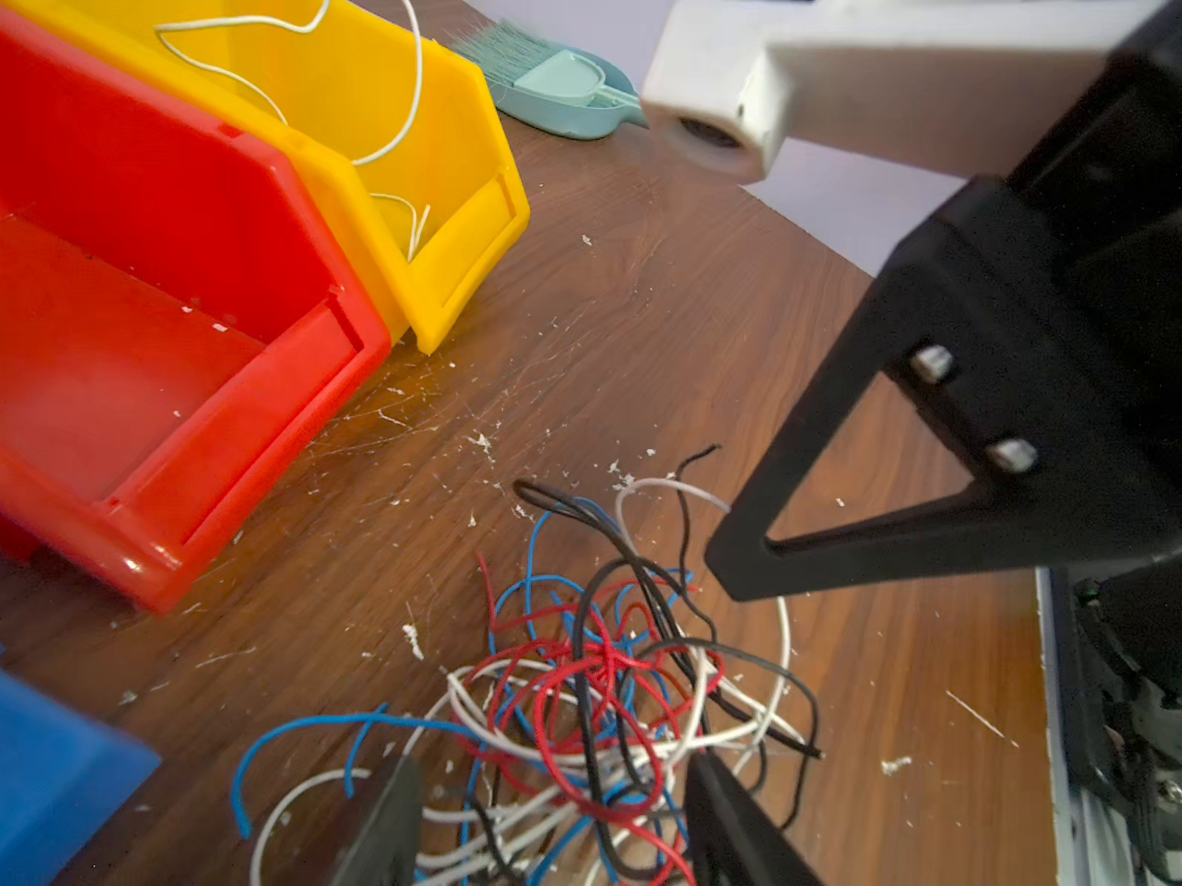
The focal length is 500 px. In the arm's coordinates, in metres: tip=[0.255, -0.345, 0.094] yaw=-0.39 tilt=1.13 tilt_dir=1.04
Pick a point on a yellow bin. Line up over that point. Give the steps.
Yellow bin: pixel (335, 75)
Spot straight below the gripper: (480, 805)
Gap right in the image ≈ -0.110 m
Gap up in the image ≈ 0.296 m
Image right, in the arm's axes = (cos(yaw), sin(yaw)) = (cos(-0.39), sin(-0.39)) = (0.925, -0.380)
Image up, in the arm's axes = (-sin(yaw), cos(yaw)) = (0.380, 0.925)
Move = gap right * image right + gap up * image up = -0.110 * (0.925, -0.380) + 0.296 * (0.380, 0.925) = (0.011, 0.316) m
New position = tip + move = (0.255, -0.345) + (0.011, 0.316) = (0.266, -0.029) m
Distance to move = sqrt(0.011^2 + 0.316^2) = 0.316 m
Lined up before moving (within 0.02 m)? 0.316 >= 0.02, so no
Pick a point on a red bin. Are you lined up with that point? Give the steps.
Red bin: pixel (109, 327)
Spot straight below the gripper: (480, 805)
Gap right in the image ≈ -0.163 m
Gap up in the image ≈ 0.149 m
Image right, in the arm's axes = (cos(yaw), sin(yaw)) = (cos(-0.39), sin(-0.39)) = (0.925, -0.380)
Image up, in the arm's axes = (-sin(yaw), cos(yaw)) = (0.380, 0.925)
Move = gap right * image right + gap up * image up = -0.163 * (0.925, -0.380) + 0.149 * (0.380, 0.925) = (-0.094, 0.200) m
New position = tip + move = (0.255, -0.345) + (-0.094, 0.200) = (0.161, -0.145) m
Distance to move = sqrt((-0.094)^2 + 0.200^2) = 0.221 m
Lined up (within 0.02 m)? 0.221 >= 0.02, so no
